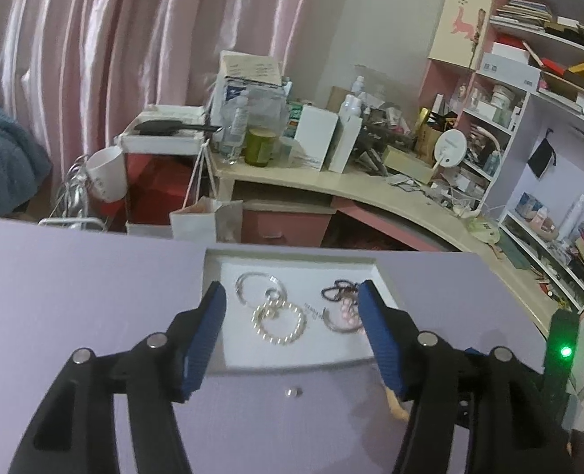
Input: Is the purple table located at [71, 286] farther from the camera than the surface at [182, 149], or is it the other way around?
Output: The surface at [182, 149].
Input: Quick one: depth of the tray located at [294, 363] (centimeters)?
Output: 30.5 centimeters.
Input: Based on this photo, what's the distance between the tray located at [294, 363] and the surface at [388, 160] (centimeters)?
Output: 89.0 centimeters.
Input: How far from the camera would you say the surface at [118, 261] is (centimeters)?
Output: 34.8 centimeters.
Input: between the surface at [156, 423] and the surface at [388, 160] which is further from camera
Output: The surface at [388, 160].
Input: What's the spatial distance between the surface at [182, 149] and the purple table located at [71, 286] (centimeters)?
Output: 40.1 centimeters.
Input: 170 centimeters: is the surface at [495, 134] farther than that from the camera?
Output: No.
